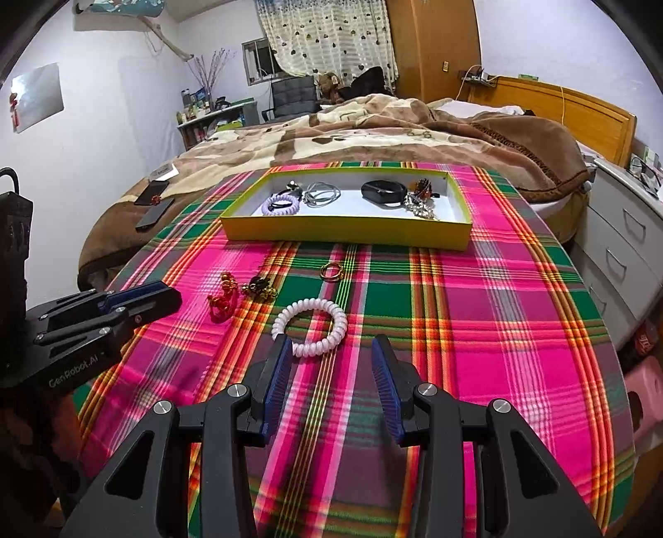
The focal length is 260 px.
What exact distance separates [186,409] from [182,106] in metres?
2.966

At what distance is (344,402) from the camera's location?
14.4 cm

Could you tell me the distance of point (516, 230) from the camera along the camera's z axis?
0.251 m

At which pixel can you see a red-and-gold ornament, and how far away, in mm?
(224, 304), 209 mm

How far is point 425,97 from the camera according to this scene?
152.5 cm

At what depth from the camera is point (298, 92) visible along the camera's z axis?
6.671ft

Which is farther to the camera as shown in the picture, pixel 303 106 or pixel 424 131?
pixel 303 106

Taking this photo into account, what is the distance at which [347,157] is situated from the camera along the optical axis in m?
0.680

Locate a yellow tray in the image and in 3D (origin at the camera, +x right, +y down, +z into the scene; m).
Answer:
(344,234), at (0.015, -0.044, 0.257)

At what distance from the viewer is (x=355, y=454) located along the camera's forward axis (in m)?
0.118

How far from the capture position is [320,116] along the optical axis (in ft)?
3.886

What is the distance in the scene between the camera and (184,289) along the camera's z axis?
244mm

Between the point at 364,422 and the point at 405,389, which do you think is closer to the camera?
the point at 405,389

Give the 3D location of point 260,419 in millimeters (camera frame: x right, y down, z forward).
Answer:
(-22, 45, 69)

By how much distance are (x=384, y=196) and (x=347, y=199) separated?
5.7cm

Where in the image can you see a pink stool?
(647, 385)

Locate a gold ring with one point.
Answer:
(332, 271)

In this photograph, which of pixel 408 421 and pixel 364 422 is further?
pixel 364 422

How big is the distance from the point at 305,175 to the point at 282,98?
2.407 m

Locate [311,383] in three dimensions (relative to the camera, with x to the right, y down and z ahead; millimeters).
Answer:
(-12, 69, 156)

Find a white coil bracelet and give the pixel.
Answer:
(311, 327)

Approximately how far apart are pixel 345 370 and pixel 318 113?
1.431 metres
